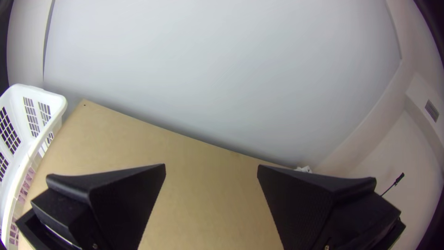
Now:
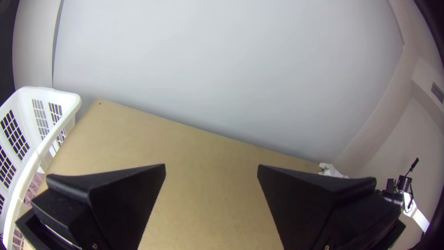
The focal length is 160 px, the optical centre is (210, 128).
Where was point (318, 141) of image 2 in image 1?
[301, 147]
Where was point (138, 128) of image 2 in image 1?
[119, 131]
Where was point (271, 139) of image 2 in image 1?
[252, 143]
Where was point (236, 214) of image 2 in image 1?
[205, 218]
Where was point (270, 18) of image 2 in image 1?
[257, 25]
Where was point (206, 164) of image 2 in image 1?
[181, 169]
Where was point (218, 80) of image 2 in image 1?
[200, 85]
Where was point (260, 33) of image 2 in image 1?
[245, 40]
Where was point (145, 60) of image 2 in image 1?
[130, 63]
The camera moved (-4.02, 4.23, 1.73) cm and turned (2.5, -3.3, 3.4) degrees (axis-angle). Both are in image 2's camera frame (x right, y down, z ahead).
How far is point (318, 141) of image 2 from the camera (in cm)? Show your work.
In image 1: (301, 147)
Lens distortion: too large to triangulate
Estimated depth ~ 79.9 cm
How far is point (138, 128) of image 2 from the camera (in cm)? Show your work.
In image 1: (119, 131)
Lens distortion: too large to triangulate
Estimated depth ~ 40.9 cm
